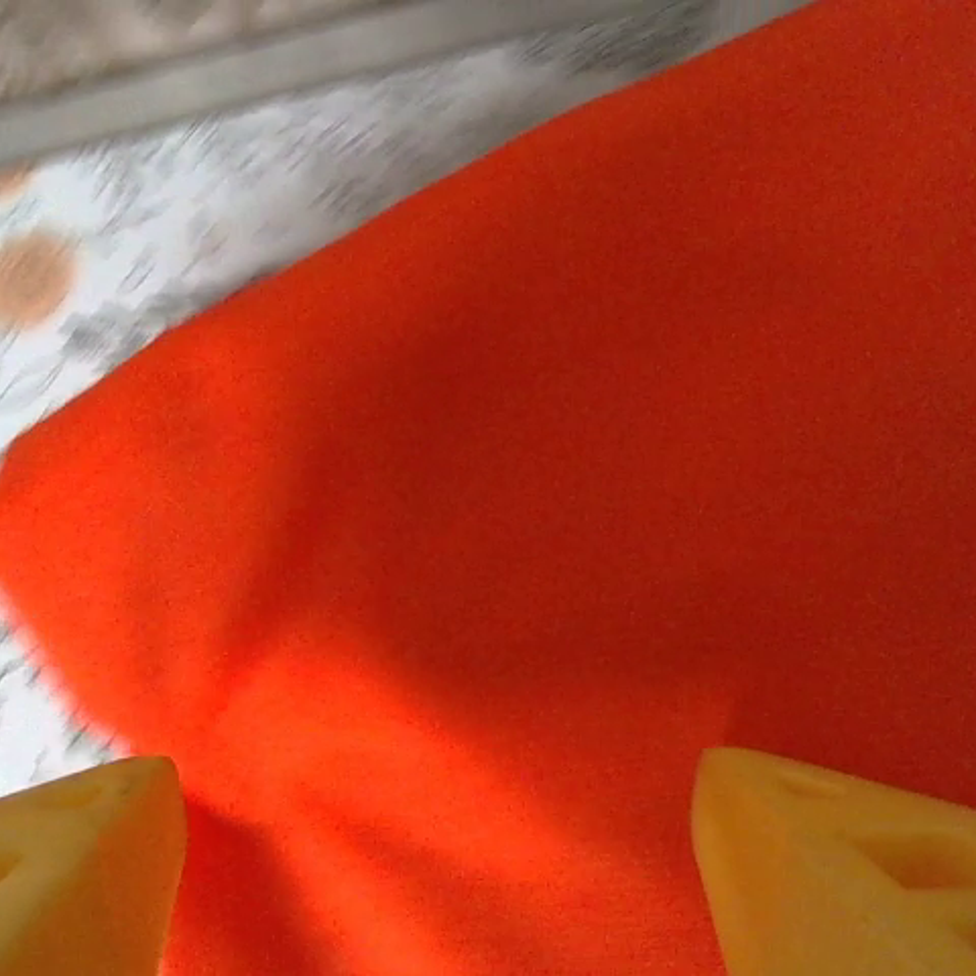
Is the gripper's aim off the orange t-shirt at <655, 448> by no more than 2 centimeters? no
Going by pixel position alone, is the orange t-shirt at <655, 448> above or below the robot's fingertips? above
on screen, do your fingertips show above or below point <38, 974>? above
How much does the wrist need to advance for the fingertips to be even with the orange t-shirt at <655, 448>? about 5 centimeters
